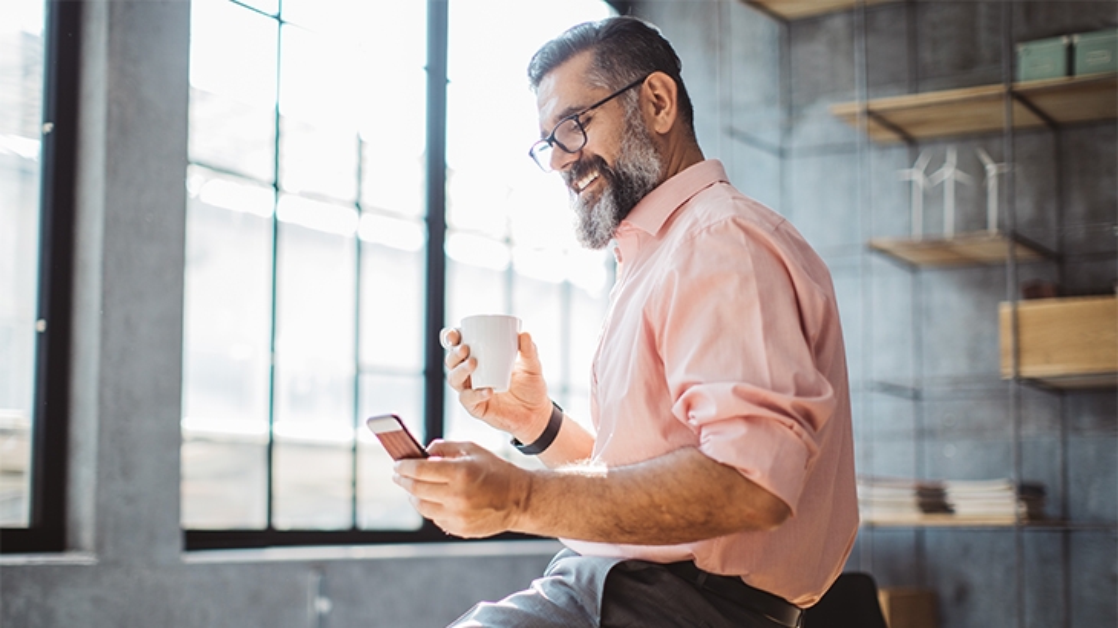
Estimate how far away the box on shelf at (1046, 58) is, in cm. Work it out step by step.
Edge pixels: (1015, 58), (1069, 58)
Real size ≈ 18.1 cm
Apparent size = 1069 - 1015 = 54 px
Focal length ≈ 1210 px
Distance from the camera = focal length · real size / apparent size = 1210 · 18.1 / 54 = 405.6 cm
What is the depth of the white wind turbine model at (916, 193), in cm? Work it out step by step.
Edge pixels: (924, 151), (913, 239)
Real size ≈ 33.4 cm
Apparent size = √((924 - 913)² + (239 - 151)²) = 89 px
Distance from the camera = focal length · real size / apparent size = 1210 · 33.4 / 89 = 454.1 cm
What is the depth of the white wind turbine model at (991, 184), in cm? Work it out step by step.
Edge pixels: (981, 146), (993, 233)
Real size ≈ 31.6 cm
Apparent size = √((993 - 981)² + (233 - 146)²) = 88 px
Distance from the camera = focal length · real size / apparent size = 1210 · 31.6 / 88 = 434.5 cm
